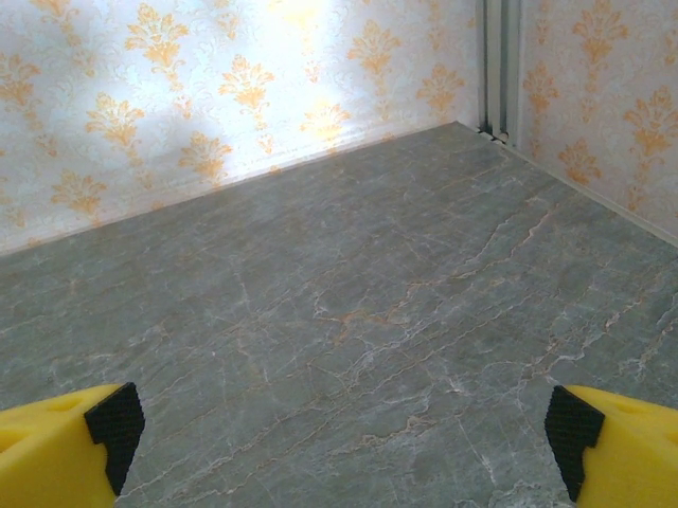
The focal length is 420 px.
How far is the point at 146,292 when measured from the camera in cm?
33.2

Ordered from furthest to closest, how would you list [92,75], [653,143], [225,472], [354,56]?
[354,56] > [92,75] > [653,143] > [225,472]

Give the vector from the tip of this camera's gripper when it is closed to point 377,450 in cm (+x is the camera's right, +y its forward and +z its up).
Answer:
(1.5, 9.7, -5.7)

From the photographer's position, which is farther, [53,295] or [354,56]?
[354,56]

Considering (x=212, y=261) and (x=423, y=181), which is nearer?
(x=212, y=261)

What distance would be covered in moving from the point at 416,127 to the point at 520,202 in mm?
215

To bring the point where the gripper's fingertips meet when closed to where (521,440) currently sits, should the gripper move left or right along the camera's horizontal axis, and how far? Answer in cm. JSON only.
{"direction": "right", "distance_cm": 7.8}

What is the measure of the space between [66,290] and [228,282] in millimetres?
159

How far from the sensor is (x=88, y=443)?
0.076m

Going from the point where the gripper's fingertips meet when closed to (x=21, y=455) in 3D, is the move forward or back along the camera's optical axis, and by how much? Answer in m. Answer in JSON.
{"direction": "back", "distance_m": 0.030}

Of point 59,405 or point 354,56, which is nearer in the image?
point 59,405

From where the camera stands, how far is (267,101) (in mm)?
450

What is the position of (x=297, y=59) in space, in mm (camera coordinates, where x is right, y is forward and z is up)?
(-49, 437, 202)

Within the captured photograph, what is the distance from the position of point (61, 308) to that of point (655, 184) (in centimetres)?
49.9

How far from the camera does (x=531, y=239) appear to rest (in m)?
0.291

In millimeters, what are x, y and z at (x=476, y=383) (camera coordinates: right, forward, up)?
(67, 208, -67)

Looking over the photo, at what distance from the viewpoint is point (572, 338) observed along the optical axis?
0.218 meters

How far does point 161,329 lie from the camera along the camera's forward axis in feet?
0.954

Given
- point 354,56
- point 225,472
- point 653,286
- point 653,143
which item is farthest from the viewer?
point 354,56

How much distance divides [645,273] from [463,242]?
0.111m

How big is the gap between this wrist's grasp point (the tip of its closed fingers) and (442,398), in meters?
0.128

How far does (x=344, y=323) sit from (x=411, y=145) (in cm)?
27.4

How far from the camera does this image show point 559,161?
44.0 centimetres

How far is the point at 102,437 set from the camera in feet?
0.263

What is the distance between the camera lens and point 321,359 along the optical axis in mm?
240

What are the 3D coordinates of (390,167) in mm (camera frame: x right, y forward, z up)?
(49, 429, 86)
